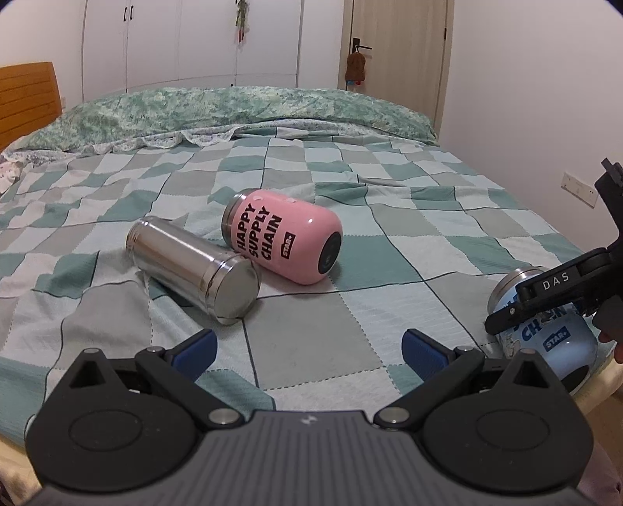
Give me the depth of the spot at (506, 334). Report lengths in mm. roughly 206 millimetres
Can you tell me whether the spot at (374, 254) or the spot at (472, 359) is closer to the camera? the spot at (472, 359)
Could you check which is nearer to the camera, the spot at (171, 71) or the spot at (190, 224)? the spot at (190, 224)
